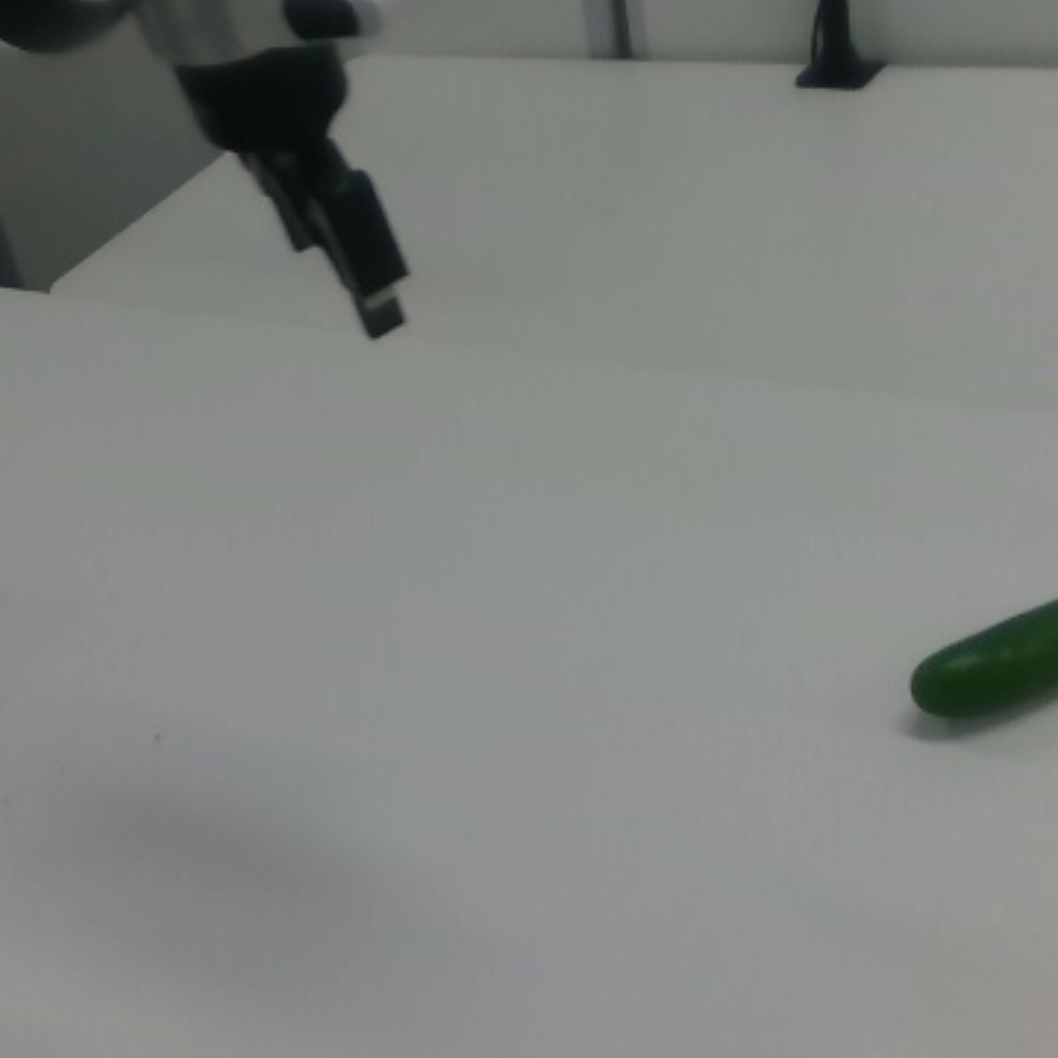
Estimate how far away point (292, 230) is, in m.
0.943
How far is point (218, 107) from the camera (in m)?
0.804
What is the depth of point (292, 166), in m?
0.826
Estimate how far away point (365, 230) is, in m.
0.821
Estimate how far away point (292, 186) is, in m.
0.847
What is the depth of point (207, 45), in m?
0.770
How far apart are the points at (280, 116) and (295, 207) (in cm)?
5.5
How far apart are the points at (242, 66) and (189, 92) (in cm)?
3.4
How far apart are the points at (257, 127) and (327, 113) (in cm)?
3.4
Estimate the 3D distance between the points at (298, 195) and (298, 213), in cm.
0.8
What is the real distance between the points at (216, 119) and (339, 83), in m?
0.060
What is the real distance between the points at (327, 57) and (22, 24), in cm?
17.5
